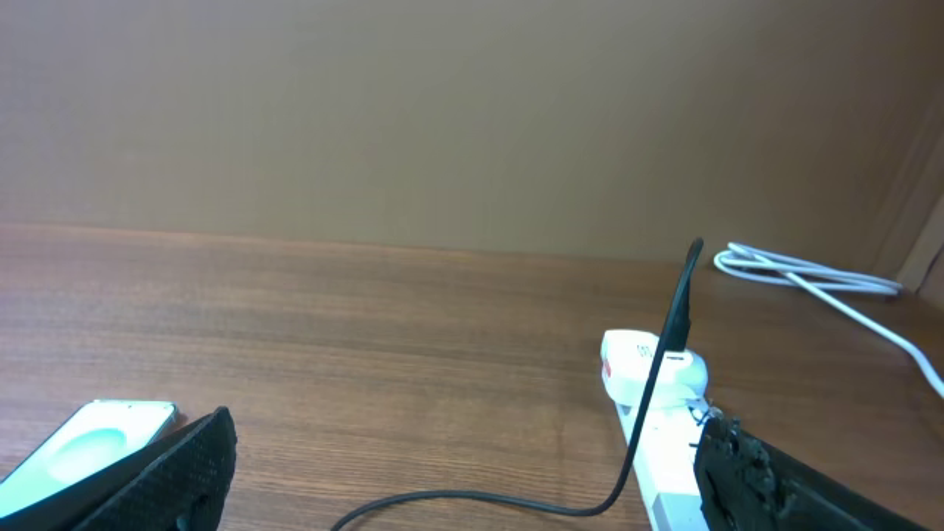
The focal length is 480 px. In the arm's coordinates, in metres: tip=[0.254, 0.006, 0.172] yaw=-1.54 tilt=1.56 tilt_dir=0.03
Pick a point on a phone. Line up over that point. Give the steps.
Phone: pixel (112, 427)
Spot straight below the gripper: below the image
Error right in the image ≈ -0.232 m
Error up in the image ≈ 0.172 m
Image right, in the arm's axes = (cos(yaw), sin(yaw)) = (cos(-1.54), sin(-1.54)) = (0.031, -1.000)
Image up, in the arm's axes = (-sin(yaw), cos(yaw)) = (1.000, 0.031)
Move = error right * image right + error up * image up = -0.232 * (0.031, -1.000) + 0.172 * (1.000, 0.031) = (0.165, 0.237) m
Goal = tip + move = (0.254, 0.006) + (0.165, 0.237) = (0.419, 0.243) m
Length of the move = sqrt(0.165^2 + 0.237^2) = 0.289 m
Lined up before moving (within 0.02 m)? 0.289 >= 0.02, so no
